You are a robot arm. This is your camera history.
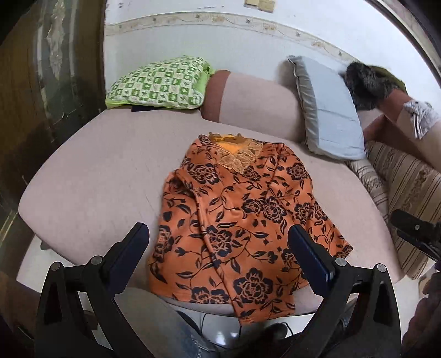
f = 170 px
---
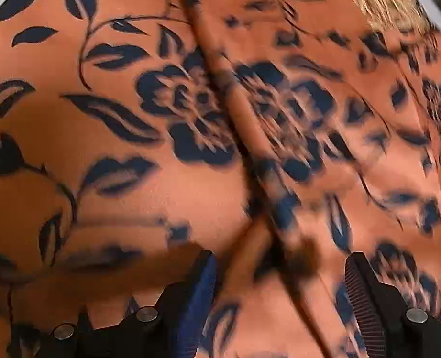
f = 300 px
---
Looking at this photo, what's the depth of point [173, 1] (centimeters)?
~15.5 centimetres
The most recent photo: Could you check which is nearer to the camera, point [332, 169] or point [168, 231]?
Point [168, 231]
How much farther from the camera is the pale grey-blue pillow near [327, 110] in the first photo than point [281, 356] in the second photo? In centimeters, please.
46.2 centimetres
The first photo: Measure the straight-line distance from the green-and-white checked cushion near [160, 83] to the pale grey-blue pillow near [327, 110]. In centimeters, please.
~76.6 centimetres
